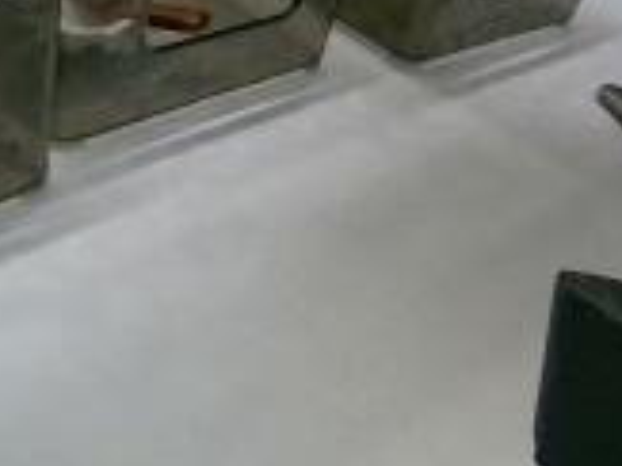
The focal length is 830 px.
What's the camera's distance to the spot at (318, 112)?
35.8 centimeters.
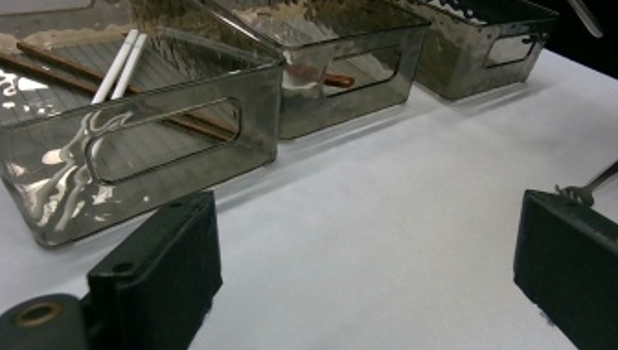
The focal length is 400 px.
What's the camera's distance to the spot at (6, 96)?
31.7 centimeters.
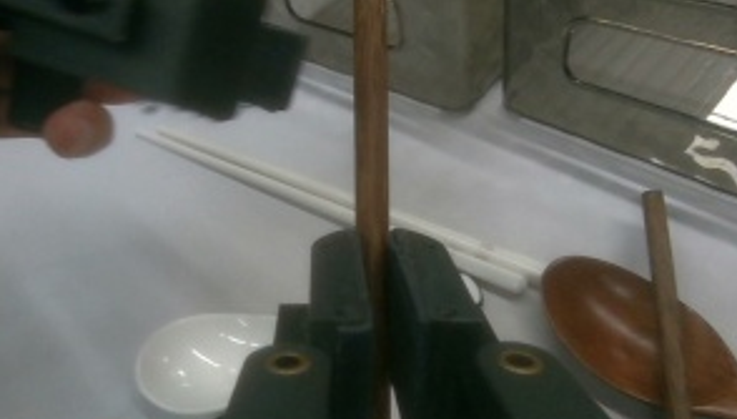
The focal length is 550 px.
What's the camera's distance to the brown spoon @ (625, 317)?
18.5 centimeters.
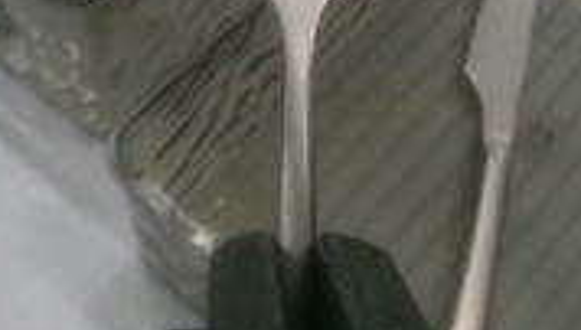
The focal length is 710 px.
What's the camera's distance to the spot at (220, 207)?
23.4 centimeters.
